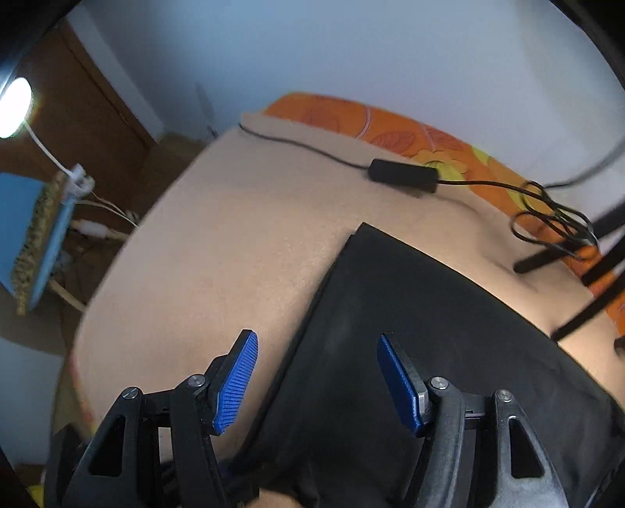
Input: Answer this for the image: the point at <260, 172> closer to the camera than the point at <402, 205>?
Output: no
Input: The point at <298, 287> closer than 40 cm to the lens?
Output: yes
Input: Give an estimate of the distance between the point at <168, 140> and the point at <215, 399>. No need to be exact.
Output: 152 cm
Input: Calculate the distance from the point at <263, 114> to the point at <260, 172>. No need to be exact.
Output: 15 cm
Input: For the log: distance between the point at <402, 205> and the point at <298, 287>? No need to be exact.
Output: 11 cm
Input: Tell me how far into the scene the point at <215, 399> sits, measured from the camera. No need to be exact.
Output: 7 cm
